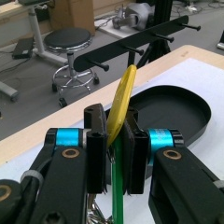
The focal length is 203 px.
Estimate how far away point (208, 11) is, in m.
2.751
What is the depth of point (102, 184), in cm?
8.2
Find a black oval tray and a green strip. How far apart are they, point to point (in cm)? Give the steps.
Black oval tray: pixel (190, 116), depth ≈ 44.3 cm
Green strip: pixel (117, 186), depth ≈ 9.2 cm
Offset across the image ≈ 21.0 cm
Depth offset = 44.3 − 9.2 = 35.1 cm
Straight-line distance = √(offset across the image² + depth offset²) = √(21.0² + 35.1²) = 40.9 cm
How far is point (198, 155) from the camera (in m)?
0.369
